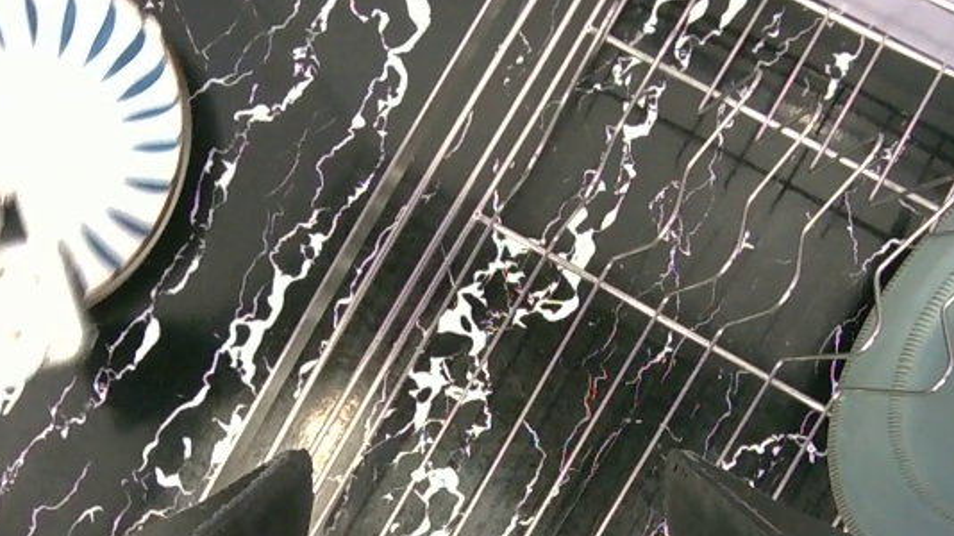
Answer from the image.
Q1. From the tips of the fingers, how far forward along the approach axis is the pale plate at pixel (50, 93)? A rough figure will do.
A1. 29 cm.

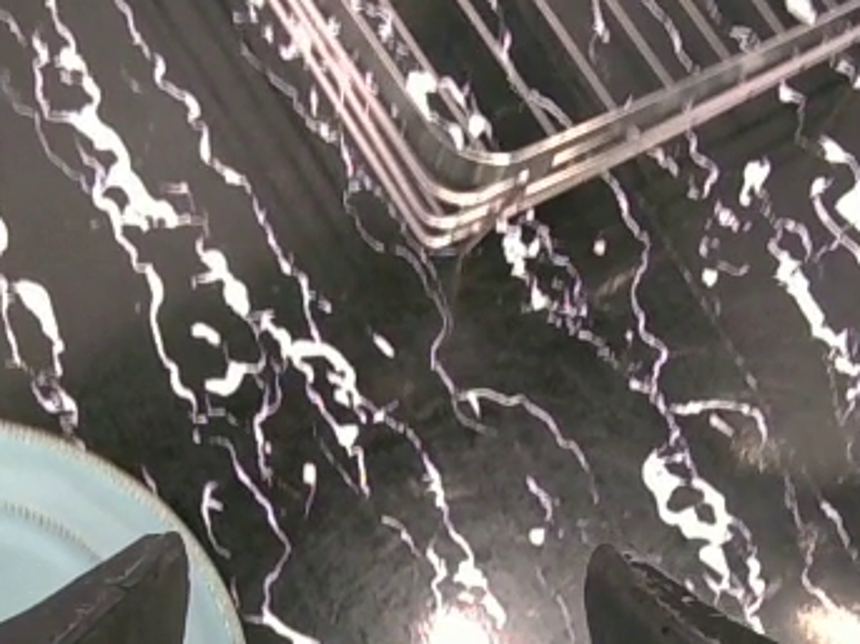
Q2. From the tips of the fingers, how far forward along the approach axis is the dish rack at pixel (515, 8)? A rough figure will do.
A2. 35 cm.

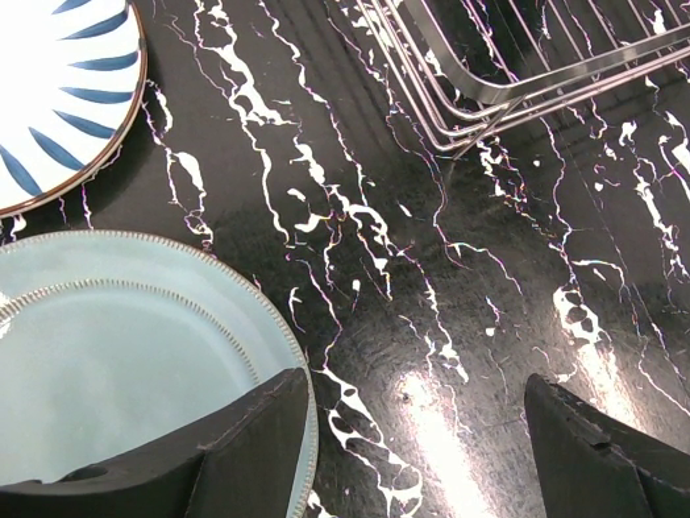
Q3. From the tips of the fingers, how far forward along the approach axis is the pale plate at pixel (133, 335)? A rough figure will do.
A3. 10 cm.

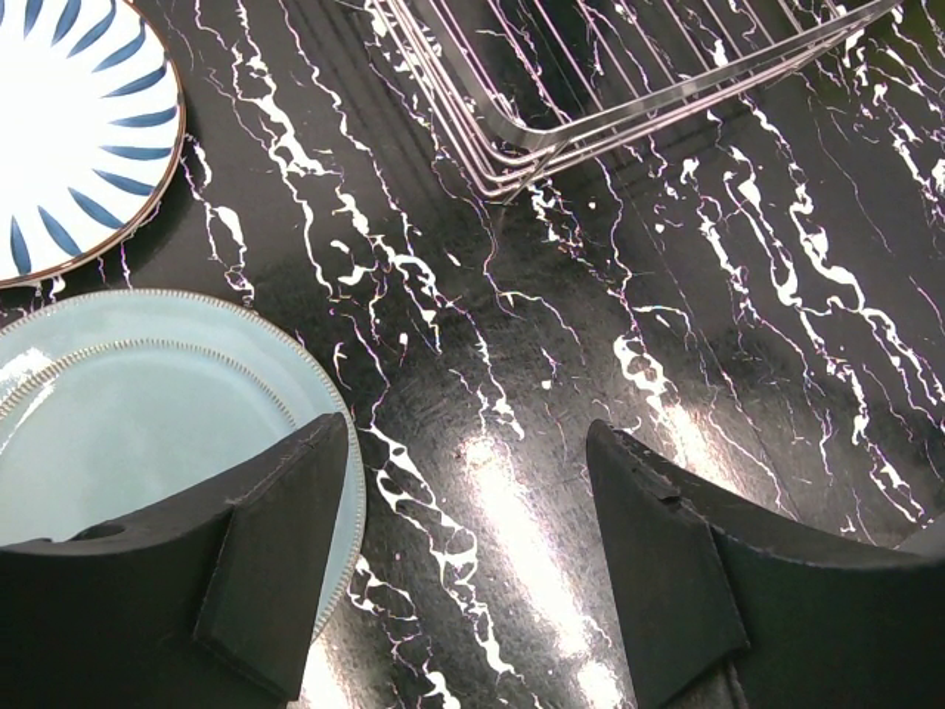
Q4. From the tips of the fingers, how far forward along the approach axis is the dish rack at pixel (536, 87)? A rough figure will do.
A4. 32 cm.

